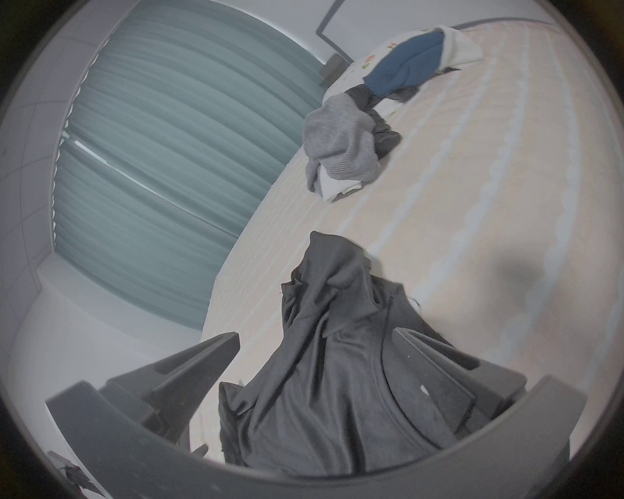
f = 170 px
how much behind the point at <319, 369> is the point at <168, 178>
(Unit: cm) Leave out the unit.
91.3
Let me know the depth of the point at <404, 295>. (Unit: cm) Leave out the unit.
13.4
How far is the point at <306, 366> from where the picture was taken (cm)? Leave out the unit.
17.6
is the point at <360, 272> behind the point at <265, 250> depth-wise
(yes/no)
No
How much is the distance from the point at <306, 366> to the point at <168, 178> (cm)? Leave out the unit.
166.3
